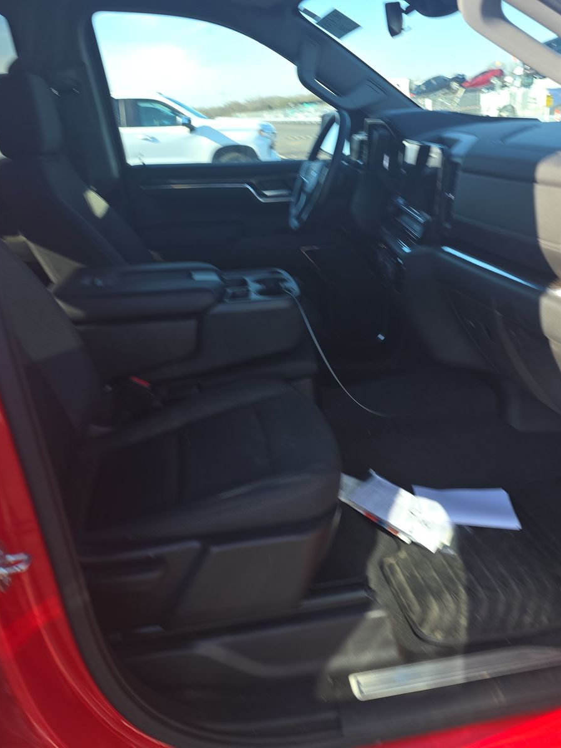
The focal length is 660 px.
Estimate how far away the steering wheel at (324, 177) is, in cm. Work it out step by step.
Edges: (348, 114), (290, 227)
Real span: about 40.3 cm
Span in the image = sqrt((348 - 290)^2 + (227 - 114)^2) = 127 px
Depth = focal length * real span / span in the image = 660 * 40.3 / 127 = 209.4 cm
